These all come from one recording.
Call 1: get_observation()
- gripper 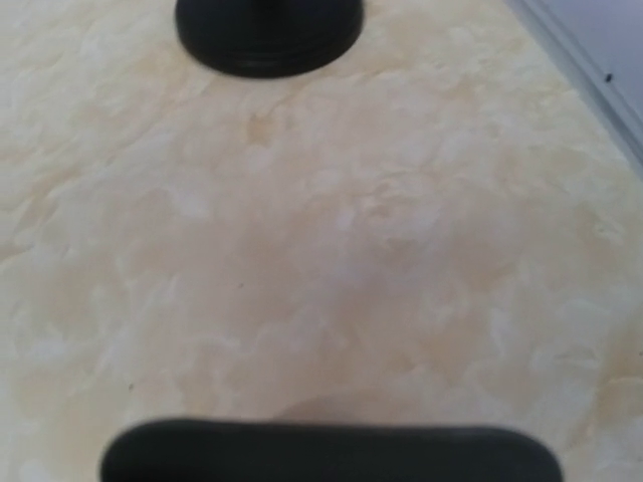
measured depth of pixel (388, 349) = 20.4 centimetres
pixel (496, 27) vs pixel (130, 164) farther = pixel (496, 27)
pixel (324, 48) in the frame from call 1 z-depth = 27.0 centimetres
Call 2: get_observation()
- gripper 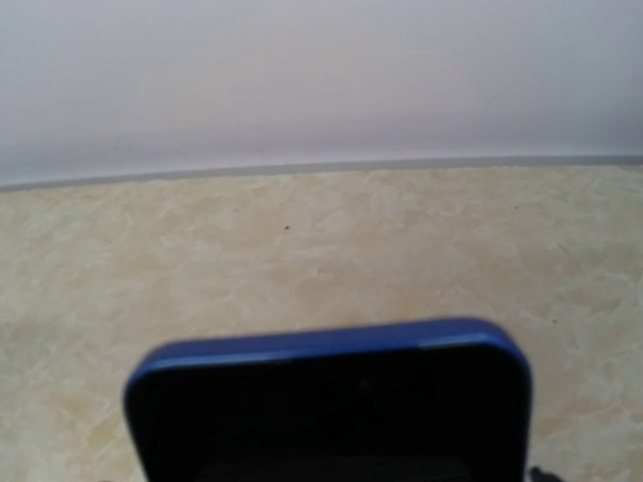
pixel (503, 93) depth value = 36.2 centimetres
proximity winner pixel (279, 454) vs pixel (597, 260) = pixel (279, 454)
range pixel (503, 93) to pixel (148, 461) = 35.9 centimetres
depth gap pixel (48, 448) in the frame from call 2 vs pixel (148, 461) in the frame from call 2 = 16.3 centimetres
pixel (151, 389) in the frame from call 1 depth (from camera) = 19.6 centimetres
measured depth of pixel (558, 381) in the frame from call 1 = 19.7 centimetres
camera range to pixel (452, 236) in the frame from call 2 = 32.7 centimetres
